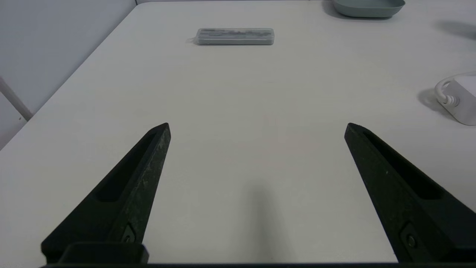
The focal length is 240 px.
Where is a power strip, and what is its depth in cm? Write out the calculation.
Location: (463, 101)
Edge pixels: (455, 75), (455, 119)
Size in the image = 119 − 75 = 44 px
True size ≈ 4.9 cm
Distance from the camera = focal length × true size / size in the image = 240 × 4.9 / 44 = 26.7 cm
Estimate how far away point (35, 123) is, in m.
0.265
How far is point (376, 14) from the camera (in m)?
0.451
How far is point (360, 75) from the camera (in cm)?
32.0
